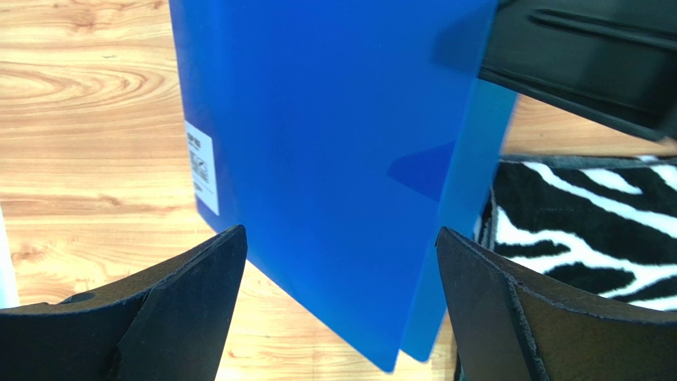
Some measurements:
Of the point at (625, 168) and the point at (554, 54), the point at (625, 168) is lower.
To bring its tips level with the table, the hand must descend 18.9 cm.
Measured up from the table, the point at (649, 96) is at 22.9 cm.
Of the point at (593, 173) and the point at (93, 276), the point at (593, 173) is higher.
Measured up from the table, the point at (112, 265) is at 0.0 cm.
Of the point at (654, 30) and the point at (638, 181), the point at (654, 30) is higher.
